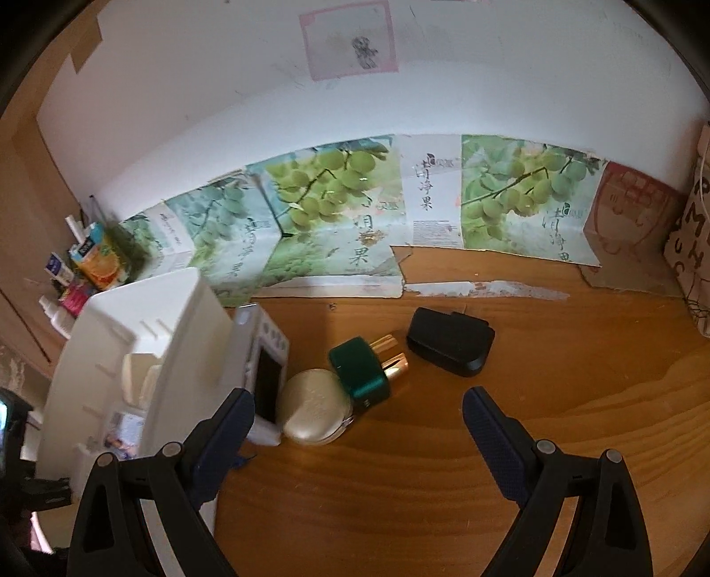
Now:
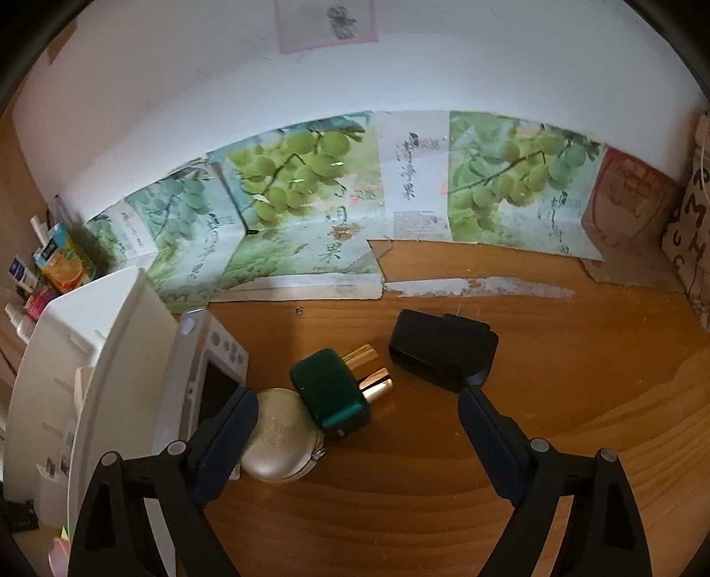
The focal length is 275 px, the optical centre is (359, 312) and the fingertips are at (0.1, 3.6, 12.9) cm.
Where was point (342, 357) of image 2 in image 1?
[370, 344]
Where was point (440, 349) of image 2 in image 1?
[447, 339]
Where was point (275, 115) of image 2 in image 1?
[309, 135]
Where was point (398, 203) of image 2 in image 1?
[417, 213]
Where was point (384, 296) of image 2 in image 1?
[404, 295]
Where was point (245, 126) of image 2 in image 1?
[281, 144]
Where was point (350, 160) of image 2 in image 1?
[375, 176]
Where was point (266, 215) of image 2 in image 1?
[300, 221]
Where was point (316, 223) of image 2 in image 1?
[345, 229]
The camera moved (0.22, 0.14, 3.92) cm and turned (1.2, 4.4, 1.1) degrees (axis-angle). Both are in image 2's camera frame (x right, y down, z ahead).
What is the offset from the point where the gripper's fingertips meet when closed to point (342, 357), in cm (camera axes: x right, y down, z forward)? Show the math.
Same point in image 1: (370, 344)
Lens distortion: small
Corrected for the turn = (370, 344) rotated by (-1.2, -4.4, -1.1) degrees = (350, 350)
Parallax in x = 350 − 342 = 8 px, too small to triangulate
Depth ≈ 13.5 cm
Right of the camera = (x − centre x) × depth / focal length = (342 − 359) × 13.5 / 275 = -0.8 cm
Down from the camera = (y − centre y) × depth / focal length = (357 − 312) × 13.5 / 275 = 2.2 cm
From the fingertips = (right, down, depth) − fingertips = (-0.8, 2.2, 13.5) − (0.1, 3.6, 12.9) = (-0.9, -1.4, 0.6) cm
Between the fingers? maybe
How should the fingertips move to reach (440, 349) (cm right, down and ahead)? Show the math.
Same point in image 1: (447, 339)
Lens distortion: small
Corrected for the turn = (447, 339) rotated by (-1.2, -4.4, -1.1) degrees = (425, 343)
Parallax in x = 425 − 440 = -15 px
Pixels from centre = 425 − 359 = 66 px
Depth = (focal length × move right − pixels from centre × move ahead) / parallax = (275 × 0.22 − 66 × 3.92) / (-15) = (60.5 − 258.72) / (-15) = -198.22 / (-15) = 13.2 cm
Right of the camera ≈ 4.1 cm
Down from the camera ≈ 1.8 cm
From the fingertips = (right, down, depth) − fingertips = (4.1, 1.8, 13.2) − (0.1, 3.6, 12.9) = (4.0, -1.8, 0.3) cm
Between the fingers? maybe
